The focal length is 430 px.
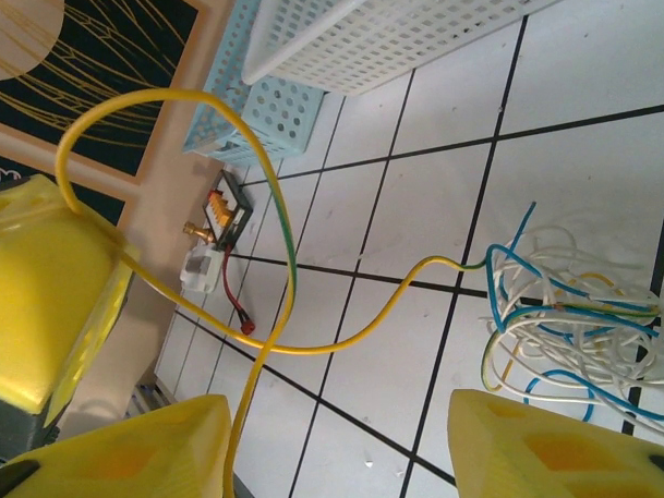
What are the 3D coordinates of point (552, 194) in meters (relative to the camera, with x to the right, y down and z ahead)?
(0.118, -0.029, 0.231)

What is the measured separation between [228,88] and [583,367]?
576mm

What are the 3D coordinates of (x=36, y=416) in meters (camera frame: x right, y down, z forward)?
(-0.062, 0.035, 0.088)

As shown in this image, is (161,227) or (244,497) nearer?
(244,497)

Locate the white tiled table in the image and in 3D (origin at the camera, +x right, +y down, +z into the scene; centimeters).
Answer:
(415, 186), at (6.2, -4.6, 32.0)

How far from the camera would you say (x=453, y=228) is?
0.278 meters

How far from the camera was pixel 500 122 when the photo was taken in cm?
27.5

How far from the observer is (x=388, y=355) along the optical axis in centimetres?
28.6

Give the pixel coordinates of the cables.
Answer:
(568, 317)

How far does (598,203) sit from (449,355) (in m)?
0.111

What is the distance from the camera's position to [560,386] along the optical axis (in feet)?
0.646

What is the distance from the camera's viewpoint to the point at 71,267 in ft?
0.275

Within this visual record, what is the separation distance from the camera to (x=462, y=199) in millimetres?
279

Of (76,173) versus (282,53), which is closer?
(282,53)

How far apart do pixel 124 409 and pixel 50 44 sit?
1.875ft

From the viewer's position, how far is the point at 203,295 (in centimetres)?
58.5

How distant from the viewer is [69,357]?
86mm

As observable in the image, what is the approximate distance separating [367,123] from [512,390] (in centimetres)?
27.2
